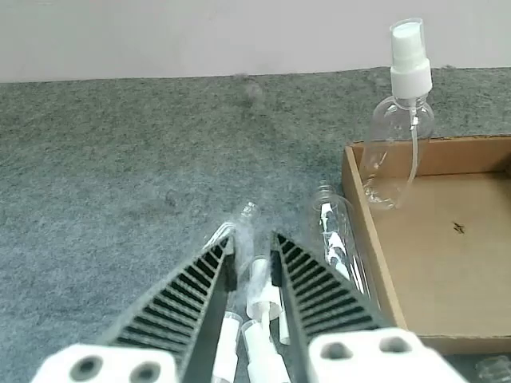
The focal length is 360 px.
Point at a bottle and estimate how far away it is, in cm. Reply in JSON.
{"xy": [403, 116], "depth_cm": 23.6}
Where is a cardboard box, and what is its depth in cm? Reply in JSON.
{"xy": [439, 250], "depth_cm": 27.1}
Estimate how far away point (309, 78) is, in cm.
42.5
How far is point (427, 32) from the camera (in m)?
0.392
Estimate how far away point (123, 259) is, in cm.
27.8
